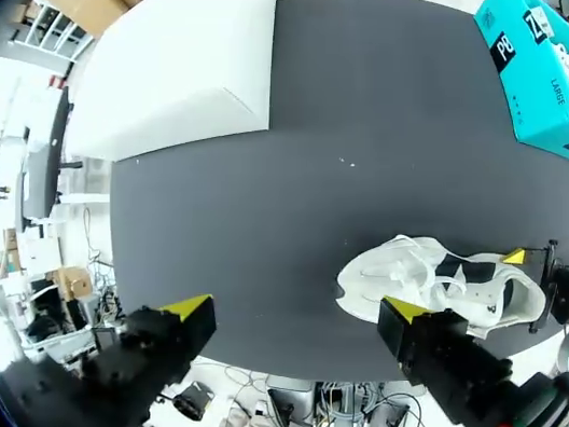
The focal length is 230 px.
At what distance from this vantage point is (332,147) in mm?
288

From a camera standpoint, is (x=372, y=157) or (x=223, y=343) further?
(x=223, y=343)

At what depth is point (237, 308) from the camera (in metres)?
0.333

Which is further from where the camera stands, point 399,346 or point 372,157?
point 372,157

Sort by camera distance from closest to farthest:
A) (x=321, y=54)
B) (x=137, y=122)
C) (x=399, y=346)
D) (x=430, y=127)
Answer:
(x=399, y=346), (x=137, y=122), (x=430, y=127), (x=321, y=54)

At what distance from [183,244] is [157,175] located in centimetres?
13.6

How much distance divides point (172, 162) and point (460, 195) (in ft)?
1.487

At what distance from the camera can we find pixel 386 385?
767mm

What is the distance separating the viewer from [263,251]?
317 mm

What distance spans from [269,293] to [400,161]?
0.260 m

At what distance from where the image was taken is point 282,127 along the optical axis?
0.997 ft

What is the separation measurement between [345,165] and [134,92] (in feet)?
0.946

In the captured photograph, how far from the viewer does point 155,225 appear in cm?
37.1

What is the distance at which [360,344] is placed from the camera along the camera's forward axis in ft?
0.934

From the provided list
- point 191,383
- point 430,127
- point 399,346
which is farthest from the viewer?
point 191,383

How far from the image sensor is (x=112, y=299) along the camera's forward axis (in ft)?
4.416

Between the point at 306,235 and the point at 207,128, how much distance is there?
0.198 meters

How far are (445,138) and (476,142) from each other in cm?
5.8

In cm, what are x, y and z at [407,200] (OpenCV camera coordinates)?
(16.0, -1.9, 26.5)

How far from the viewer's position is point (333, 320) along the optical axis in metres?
0.295

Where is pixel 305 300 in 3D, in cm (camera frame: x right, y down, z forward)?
(2.9, 12.2, 30.4)

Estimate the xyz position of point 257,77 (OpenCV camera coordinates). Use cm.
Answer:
(-3.6, -17.1, 24.7)
